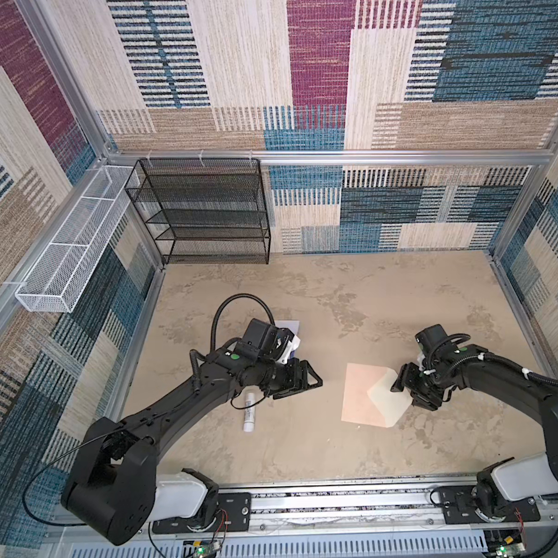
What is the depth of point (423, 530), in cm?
73.2
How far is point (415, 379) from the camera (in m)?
0.81
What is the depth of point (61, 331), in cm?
79.4
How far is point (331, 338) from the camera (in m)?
1.02
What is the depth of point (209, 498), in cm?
65.5
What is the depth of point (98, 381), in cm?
91.6
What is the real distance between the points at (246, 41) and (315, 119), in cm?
22.7
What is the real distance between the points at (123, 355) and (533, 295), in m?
1.24
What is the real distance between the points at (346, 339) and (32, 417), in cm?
74.0
